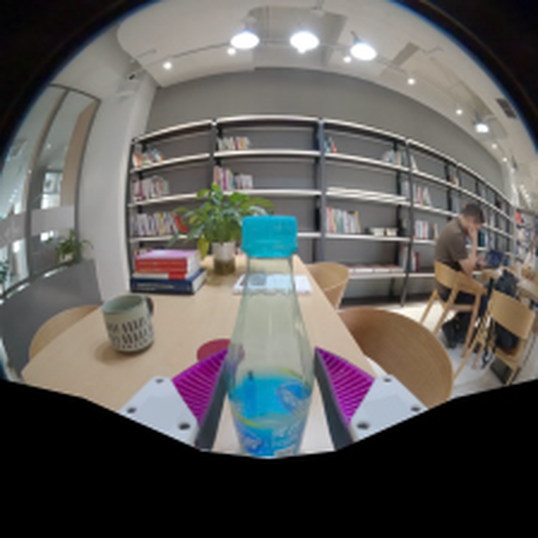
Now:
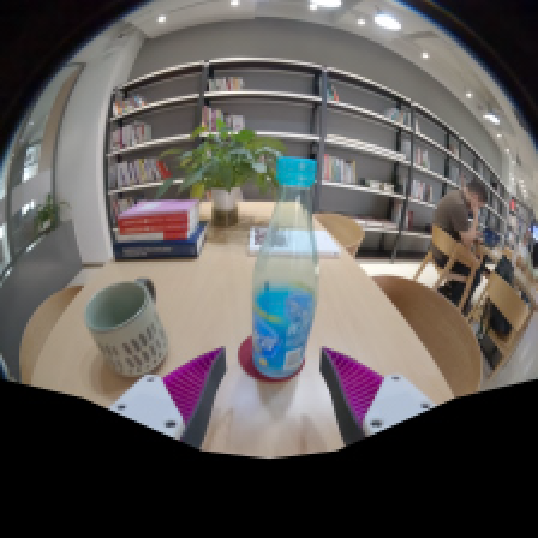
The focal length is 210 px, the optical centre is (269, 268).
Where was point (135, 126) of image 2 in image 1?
[154, 180]
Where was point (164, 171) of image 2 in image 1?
[181, 226]
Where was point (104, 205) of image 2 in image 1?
[125, 251]
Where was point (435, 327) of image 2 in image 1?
[407, 350]
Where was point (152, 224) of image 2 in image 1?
[160, 266]
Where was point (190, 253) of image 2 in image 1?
[187, 290]
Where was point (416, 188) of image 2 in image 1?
[420, 228]
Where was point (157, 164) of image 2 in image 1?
[174, 219]
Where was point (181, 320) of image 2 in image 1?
[168, 329]
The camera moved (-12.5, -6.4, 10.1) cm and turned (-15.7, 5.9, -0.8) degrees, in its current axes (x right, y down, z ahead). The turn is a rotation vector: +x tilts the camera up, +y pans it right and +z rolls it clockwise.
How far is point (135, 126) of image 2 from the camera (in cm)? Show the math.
In image 1: (154, 180)
Lens distortion: too large to triangulate
Depth by eye ≈ 137.5 cm
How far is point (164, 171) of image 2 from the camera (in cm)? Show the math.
In image 1: (181, 226)
Lens distortion: too large to triangulate
Depth by eye ≈ 171.0 cm
